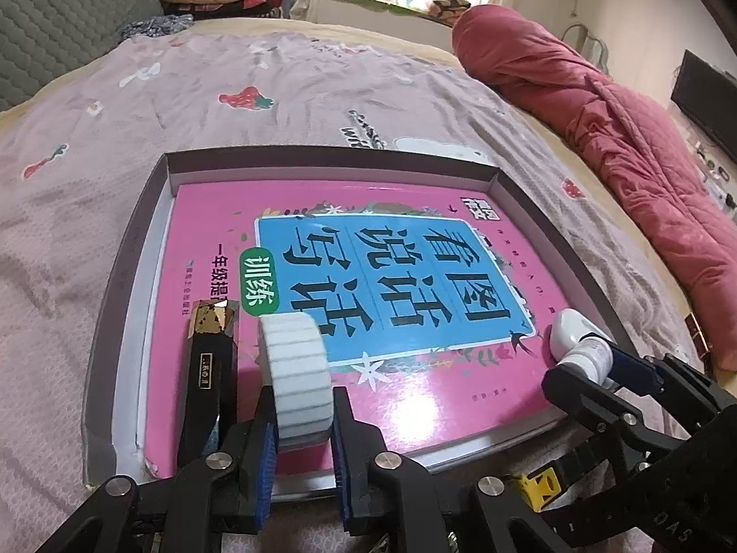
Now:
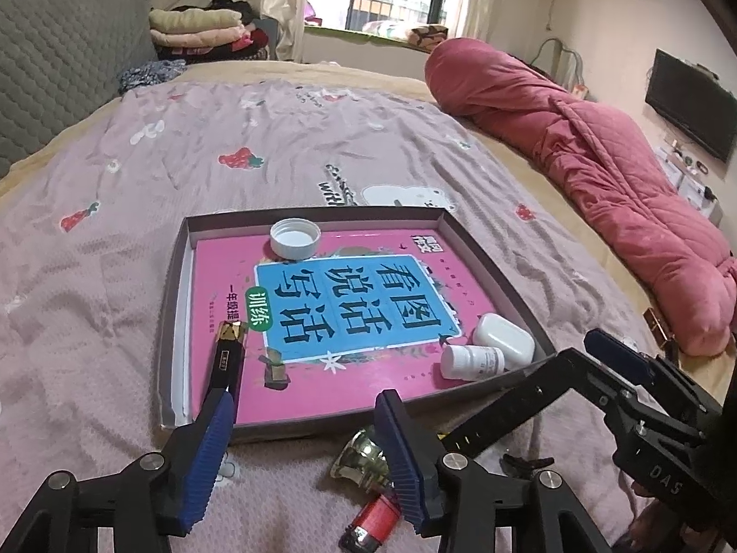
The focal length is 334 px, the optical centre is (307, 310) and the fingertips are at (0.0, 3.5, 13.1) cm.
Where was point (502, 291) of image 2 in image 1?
[575, 276]
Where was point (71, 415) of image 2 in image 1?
out of view
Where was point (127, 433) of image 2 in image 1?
[51, 474]
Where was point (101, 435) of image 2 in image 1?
[19, 474]
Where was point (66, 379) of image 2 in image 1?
out of view
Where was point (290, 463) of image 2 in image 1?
[301, 532]
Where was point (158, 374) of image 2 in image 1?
[88, 385]
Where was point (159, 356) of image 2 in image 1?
[93, 354]
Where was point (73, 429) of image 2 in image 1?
out of view
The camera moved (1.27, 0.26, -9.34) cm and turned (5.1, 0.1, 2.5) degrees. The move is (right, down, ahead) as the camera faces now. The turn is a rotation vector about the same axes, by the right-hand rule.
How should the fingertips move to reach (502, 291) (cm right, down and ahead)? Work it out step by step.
In image 1: (575, 276)
Lens distortion: too large to triangulate
Depth by eye ≈ 29.0 cm
Right of the camera ≈ 19.3 cm
Down from the camera ≈ -1.9 cm
Offset = (right, down, depth) − fingertips = (19.3, -1.9, 29.0) − (0.0, 3.5, 13.1) = (19.3, -5.4, 15.9) cm
If I closed now, would that point be between the fingertips? no
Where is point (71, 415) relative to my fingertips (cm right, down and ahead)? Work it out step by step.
In image 1: out of view, so can't triangulate
Depth by eye ≈ 17.8 cm
Right of the camera ≈ -16.1 cm
Down from the camera ≈ 7.2 cm
Offset = (right, down, depth) − fingertips = (-16.1, 7.2, 17.8) − (0.0, 3.5, 13.1) = (-16.1, 3.7, 4.7) cm
If I closed now, would that point be between the fingertips? no
